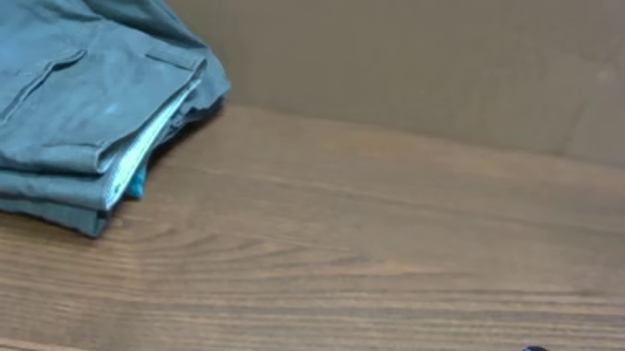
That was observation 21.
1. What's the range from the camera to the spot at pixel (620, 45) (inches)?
23.9 in
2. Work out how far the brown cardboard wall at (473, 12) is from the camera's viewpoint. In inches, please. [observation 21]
22.7 in
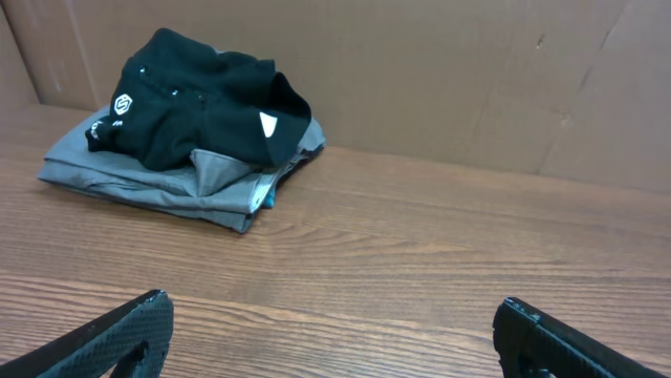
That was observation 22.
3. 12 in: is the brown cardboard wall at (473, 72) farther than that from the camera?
yes
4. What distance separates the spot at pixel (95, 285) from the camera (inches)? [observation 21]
12.8 in
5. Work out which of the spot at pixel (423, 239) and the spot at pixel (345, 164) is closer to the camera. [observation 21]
the spot at pixel (423, 239)
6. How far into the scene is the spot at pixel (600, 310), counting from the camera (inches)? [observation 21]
16.6 in
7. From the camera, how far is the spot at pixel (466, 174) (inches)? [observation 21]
22.7 in
